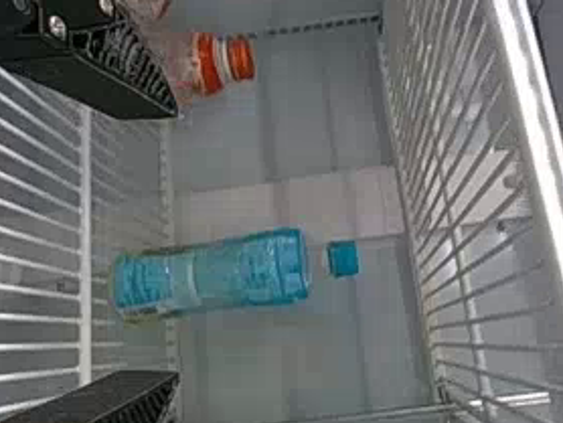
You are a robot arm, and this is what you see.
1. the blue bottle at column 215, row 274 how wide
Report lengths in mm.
It's about 56 millimeters across.
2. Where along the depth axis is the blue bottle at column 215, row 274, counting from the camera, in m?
Maybe 0.358 meters.
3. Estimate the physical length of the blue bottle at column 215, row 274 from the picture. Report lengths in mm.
Looks like 160 millimeters.
